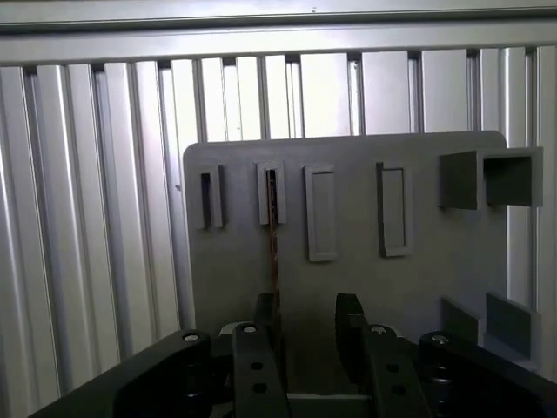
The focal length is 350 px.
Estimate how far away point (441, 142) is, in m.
0.217
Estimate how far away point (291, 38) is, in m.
0.213
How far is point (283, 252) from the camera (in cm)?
21.4
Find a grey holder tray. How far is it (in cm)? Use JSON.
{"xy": [374, 228], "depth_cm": 21.7}
